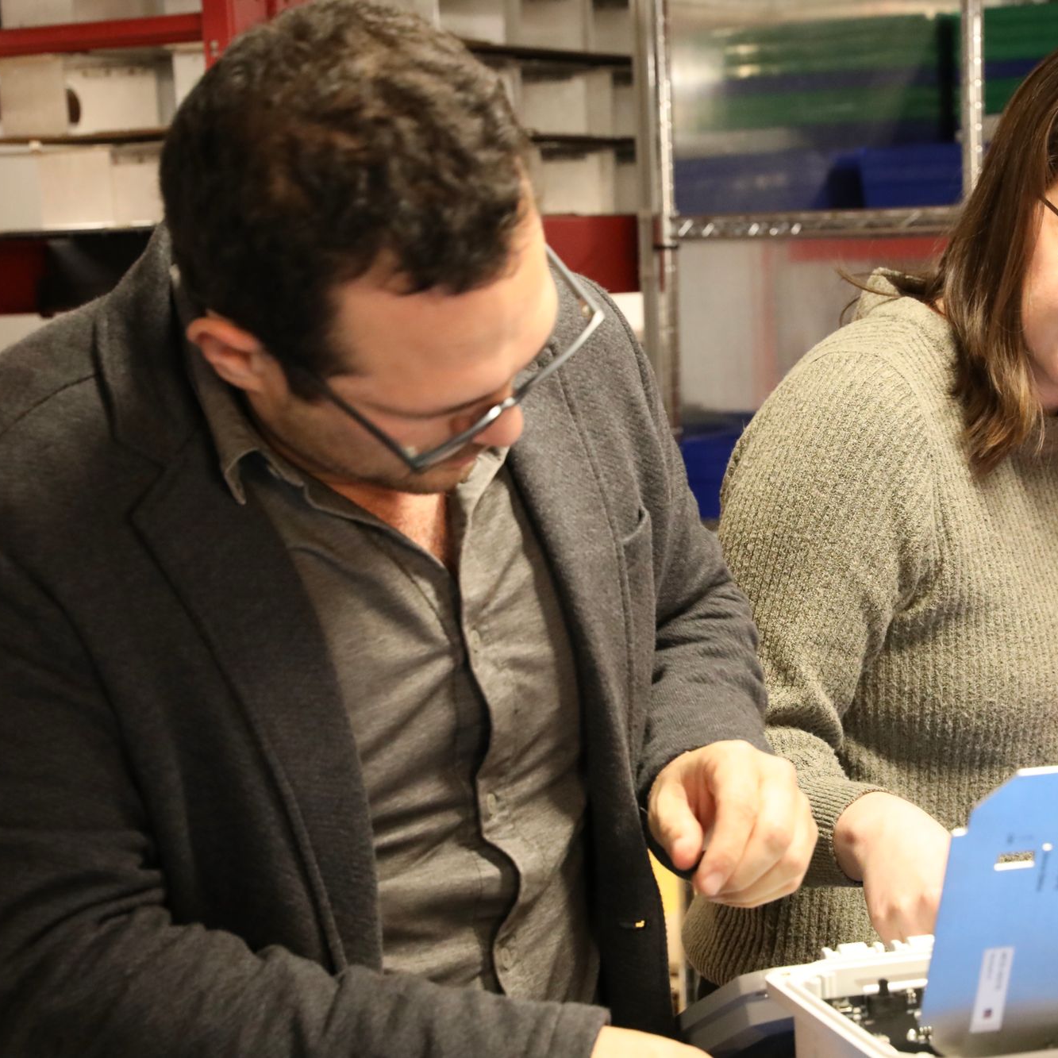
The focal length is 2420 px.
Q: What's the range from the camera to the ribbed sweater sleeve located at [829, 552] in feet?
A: 4.6
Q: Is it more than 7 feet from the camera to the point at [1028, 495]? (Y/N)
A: N
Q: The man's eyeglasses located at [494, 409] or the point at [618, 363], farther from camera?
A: point at [618, 363]
